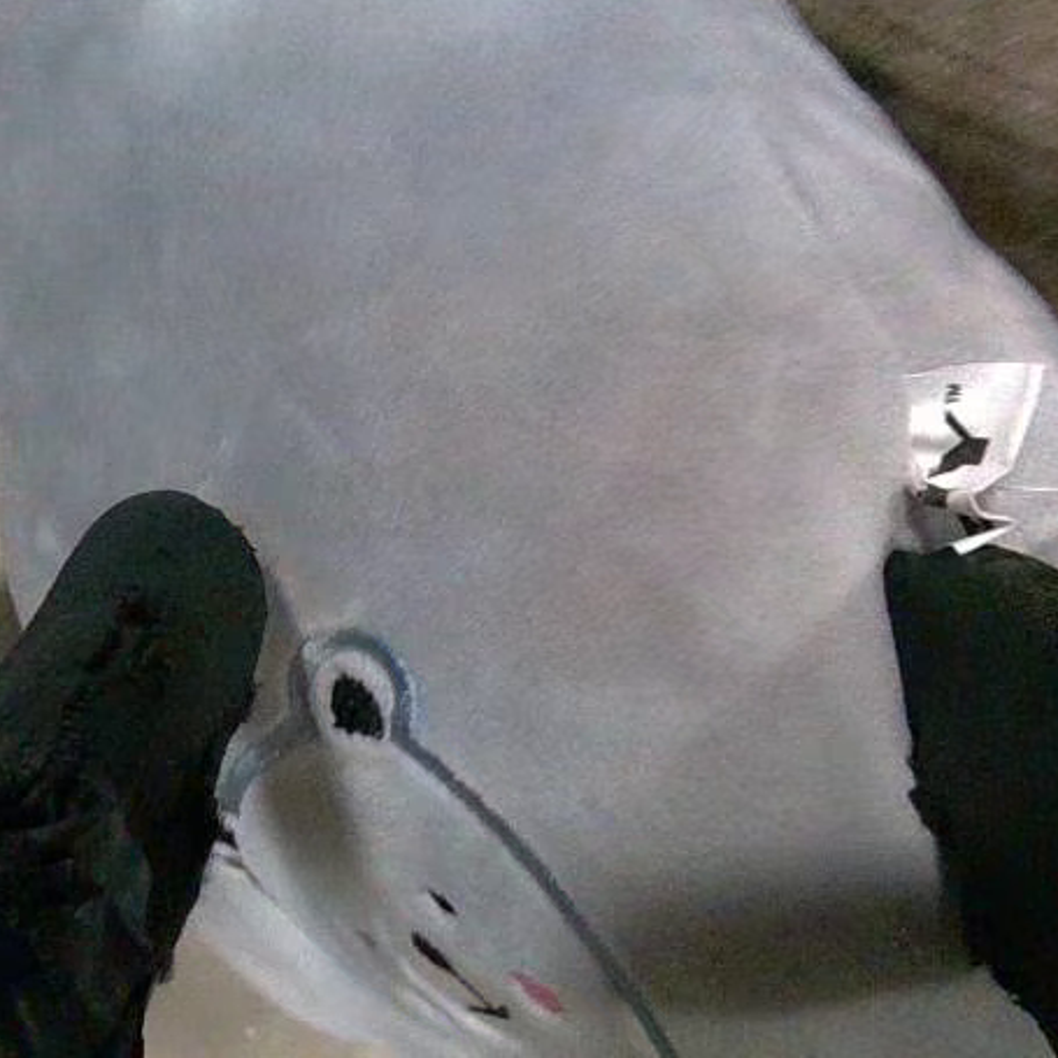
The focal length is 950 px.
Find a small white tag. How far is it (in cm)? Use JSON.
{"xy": [970, 408], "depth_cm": 9.6}
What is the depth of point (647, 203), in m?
0.097
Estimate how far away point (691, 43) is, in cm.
10.0
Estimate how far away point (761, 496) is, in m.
0.092
